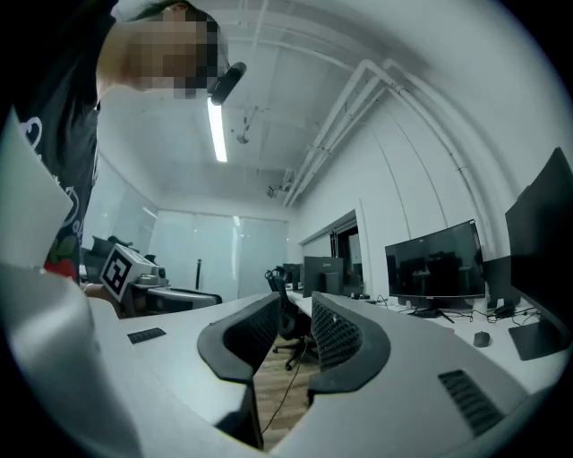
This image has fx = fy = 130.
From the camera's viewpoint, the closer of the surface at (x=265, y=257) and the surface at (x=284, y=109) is the surface at (x=284, y=109).
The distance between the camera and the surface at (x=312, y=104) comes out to 1.75 meters.
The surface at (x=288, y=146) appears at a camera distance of 2.66 meters.
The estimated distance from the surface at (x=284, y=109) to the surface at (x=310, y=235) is 2.41 meters.
